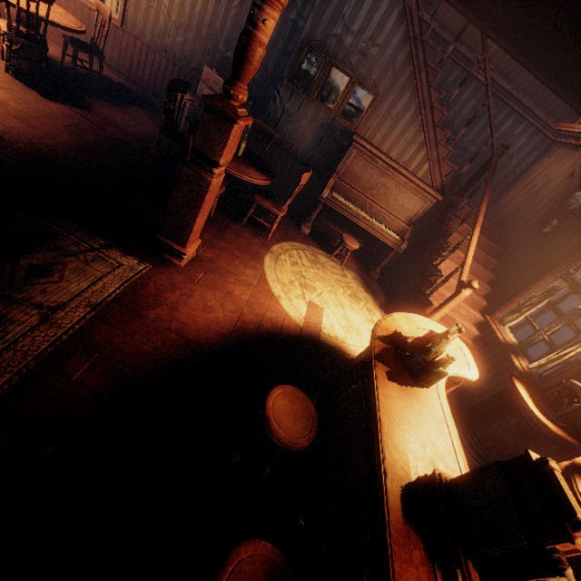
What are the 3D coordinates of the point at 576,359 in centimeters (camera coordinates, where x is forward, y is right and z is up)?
(362, 356, -86)

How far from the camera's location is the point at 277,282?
399 centimetres

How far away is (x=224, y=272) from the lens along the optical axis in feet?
11.8

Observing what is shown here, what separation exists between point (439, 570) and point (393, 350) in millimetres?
1343

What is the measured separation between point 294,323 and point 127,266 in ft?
6.29

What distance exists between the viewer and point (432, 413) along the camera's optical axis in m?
2.08

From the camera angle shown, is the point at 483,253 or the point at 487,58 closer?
the point at 487,58

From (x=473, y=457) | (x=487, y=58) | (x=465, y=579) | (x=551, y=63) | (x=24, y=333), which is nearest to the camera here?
(x=465, y=579)

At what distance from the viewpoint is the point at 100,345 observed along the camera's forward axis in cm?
221

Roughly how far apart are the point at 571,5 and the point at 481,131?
12.0 feet

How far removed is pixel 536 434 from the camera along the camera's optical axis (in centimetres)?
304

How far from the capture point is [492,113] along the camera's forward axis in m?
5.00

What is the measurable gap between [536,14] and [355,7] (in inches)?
102

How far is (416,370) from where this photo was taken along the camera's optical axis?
228cm

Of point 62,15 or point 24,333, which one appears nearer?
point 24,333

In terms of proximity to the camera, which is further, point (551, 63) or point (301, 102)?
point (301, 102)

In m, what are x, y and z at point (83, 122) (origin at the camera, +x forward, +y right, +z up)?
(4.36, -3.10, 2.53)

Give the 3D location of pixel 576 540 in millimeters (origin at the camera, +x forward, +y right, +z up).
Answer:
(1020, 1005, -878)

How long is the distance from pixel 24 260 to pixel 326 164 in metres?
5.19

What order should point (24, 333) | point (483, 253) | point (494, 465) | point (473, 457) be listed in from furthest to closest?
point (483, 253)
point (473, 457)
point (24, 333)
point (494, 465)

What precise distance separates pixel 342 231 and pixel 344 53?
120 inches

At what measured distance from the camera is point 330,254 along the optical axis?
5641 millimetres

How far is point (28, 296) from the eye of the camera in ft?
7.05
